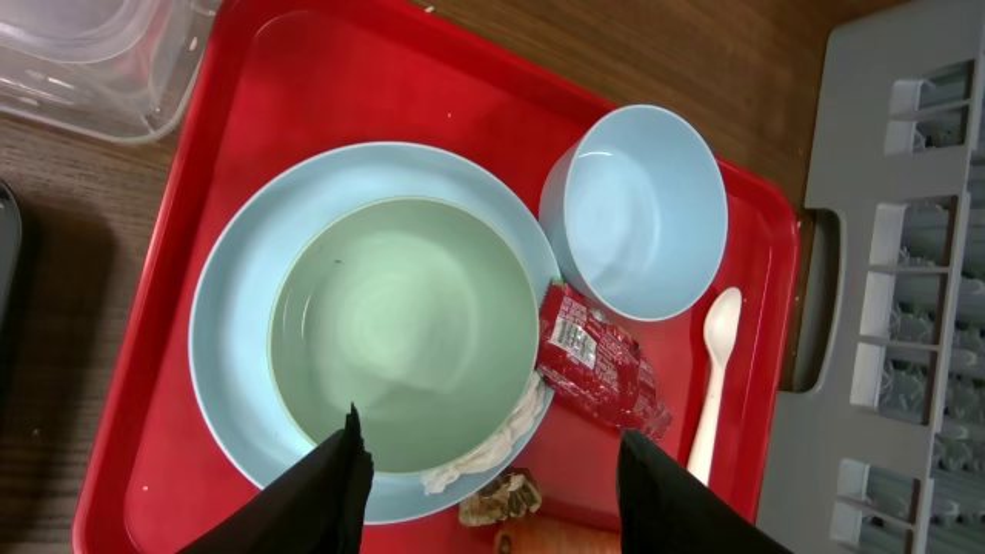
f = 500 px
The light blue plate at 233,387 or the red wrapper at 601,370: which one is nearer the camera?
The light blue plate

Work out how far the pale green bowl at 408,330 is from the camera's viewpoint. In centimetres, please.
26.3 cm

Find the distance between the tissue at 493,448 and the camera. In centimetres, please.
25.3 cm

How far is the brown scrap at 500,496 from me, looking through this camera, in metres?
0.270 m

